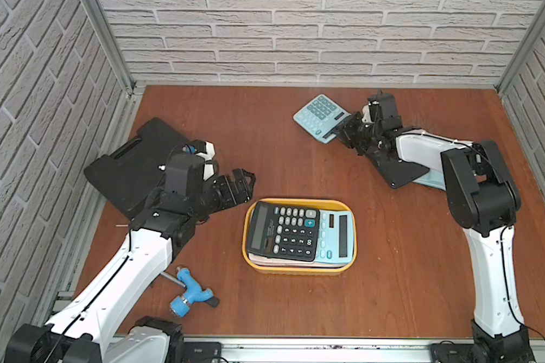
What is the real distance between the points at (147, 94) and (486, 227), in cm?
100.3
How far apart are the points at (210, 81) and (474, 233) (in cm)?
90.7
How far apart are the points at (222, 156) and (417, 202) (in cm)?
52.1
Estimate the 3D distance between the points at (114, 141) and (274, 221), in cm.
58.0
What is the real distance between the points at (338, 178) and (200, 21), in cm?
57.5
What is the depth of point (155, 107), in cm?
118.6
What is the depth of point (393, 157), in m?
0.837
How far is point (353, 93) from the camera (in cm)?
122.0
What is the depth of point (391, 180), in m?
0.987
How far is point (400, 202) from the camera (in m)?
0.982
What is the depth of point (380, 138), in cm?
86.3
